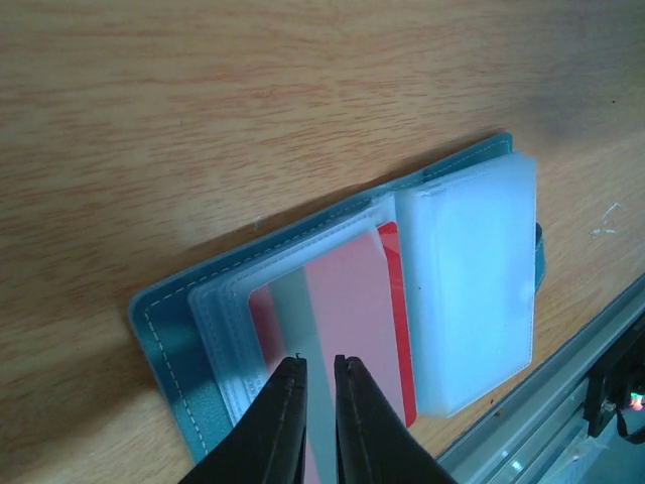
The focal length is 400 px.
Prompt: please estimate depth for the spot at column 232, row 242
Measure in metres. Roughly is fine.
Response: 0.10

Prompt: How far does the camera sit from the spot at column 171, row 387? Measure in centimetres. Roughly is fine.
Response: 9

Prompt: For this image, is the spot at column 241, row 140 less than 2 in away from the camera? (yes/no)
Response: no

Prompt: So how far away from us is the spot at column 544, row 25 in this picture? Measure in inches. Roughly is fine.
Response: 7

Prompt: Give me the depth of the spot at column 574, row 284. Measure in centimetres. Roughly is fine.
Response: 26

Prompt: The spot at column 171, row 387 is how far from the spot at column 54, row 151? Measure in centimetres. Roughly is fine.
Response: 6

